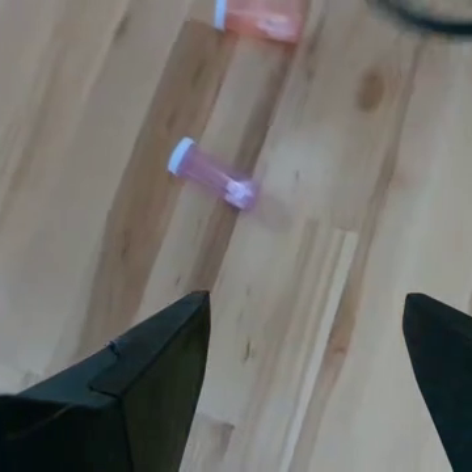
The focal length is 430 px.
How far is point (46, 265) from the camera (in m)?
0.29
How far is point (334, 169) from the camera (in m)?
0.32
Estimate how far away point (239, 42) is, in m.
0.33
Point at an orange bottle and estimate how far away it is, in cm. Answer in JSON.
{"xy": [269, 25], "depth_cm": 32.7}
